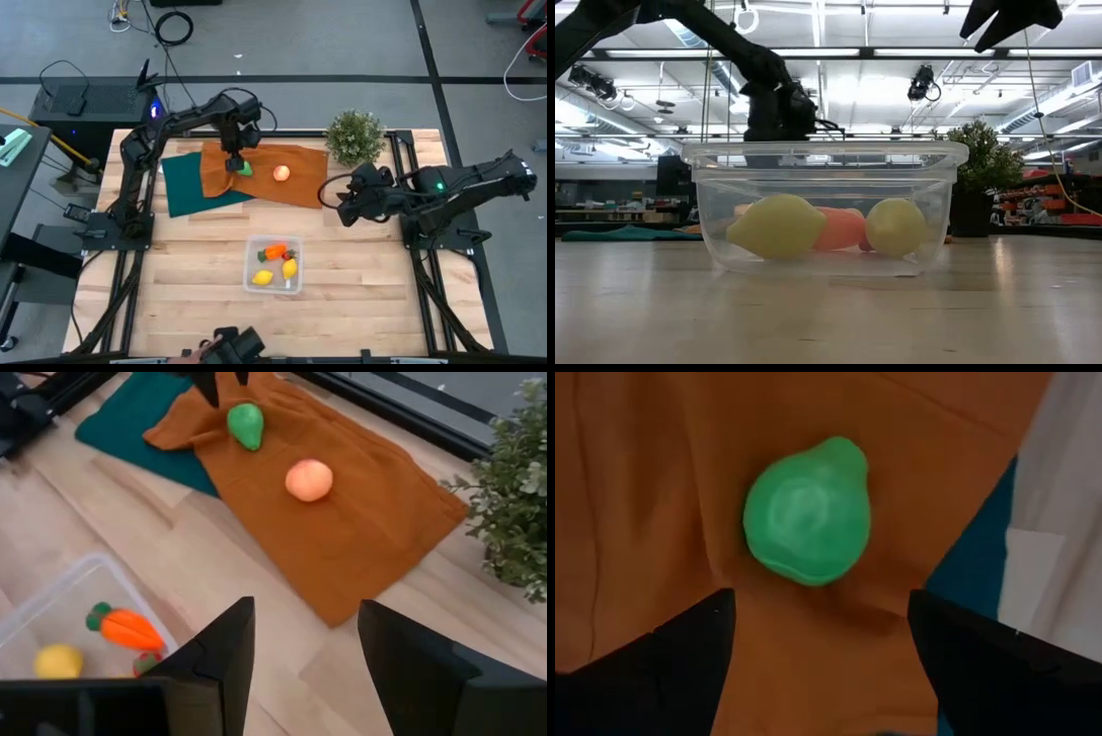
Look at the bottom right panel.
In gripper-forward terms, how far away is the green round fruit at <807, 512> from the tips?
21 millimeters
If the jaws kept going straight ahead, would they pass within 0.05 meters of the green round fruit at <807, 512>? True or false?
true
